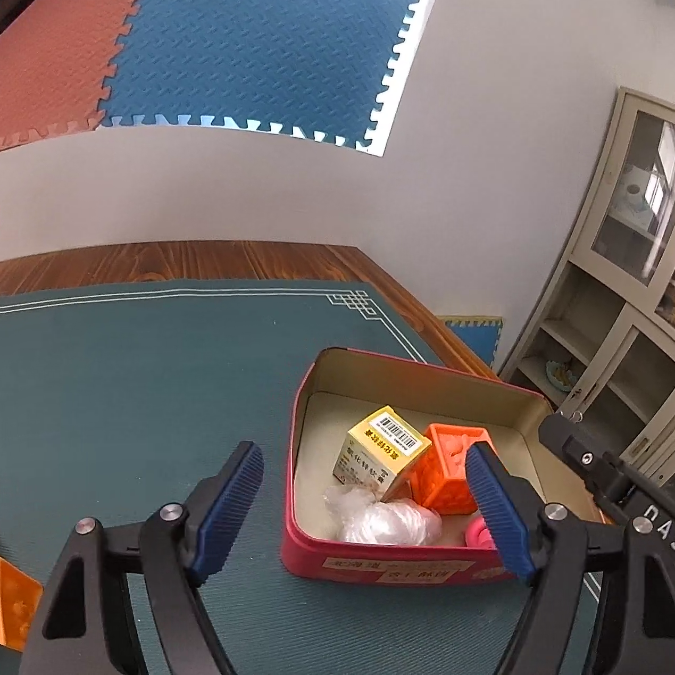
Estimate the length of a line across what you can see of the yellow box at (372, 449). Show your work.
True span ≈ 4.7 cm
Edge pixels: (348, 431), (405, 474)
Span in the image = √((405 − 348)² + (474 − 431)²) = 71 px
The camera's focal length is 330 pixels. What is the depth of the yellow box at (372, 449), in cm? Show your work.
Distance from the camera = focal length × true span / span in the image = 330 × 4.7 / 71 = 21.8 cm
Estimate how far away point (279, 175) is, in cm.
55.8
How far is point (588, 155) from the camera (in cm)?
84.6
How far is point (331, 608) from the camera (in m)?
0.160
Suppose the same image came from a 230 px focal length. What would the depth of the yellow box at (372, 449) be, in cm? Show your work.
Distance from the camera = focal length × true span / span in the image = 230 × 4.7 / 71 = 15.2 cm
